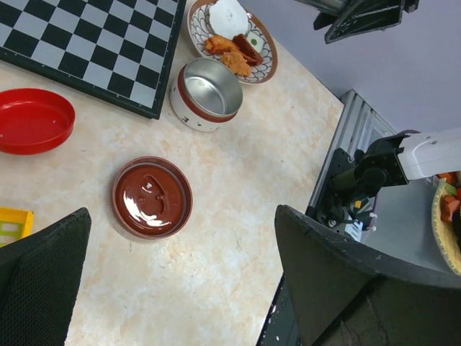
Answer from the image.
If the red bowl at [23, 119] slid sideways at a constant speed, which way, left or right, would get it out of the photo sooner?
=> left
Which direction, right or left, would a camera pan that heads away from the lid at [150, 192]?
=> right
